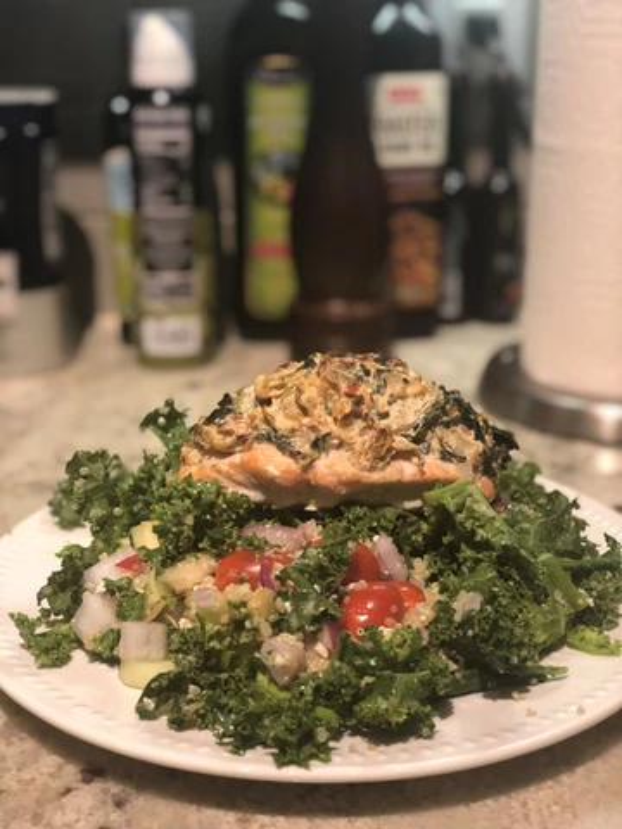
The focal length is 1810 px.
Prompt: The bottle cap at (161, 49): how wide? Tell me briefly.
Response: Somewhere near 33 millimeters.

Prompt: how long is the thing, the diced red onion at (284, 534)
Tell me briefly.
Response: I'd say 27 millimeters.

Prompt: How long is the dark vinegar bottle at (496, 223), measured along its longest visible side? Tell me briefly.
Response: Probably 146 millimeters.

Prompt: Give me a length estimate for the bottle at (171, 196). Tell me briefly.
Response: Around 191 millimeters, longest side.

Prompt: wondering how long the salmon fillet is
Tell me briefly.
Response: Roughly 118 millimeters at its longest.

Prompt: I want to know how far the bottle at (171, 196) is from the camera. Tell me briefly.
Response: That's 977 millimeters.

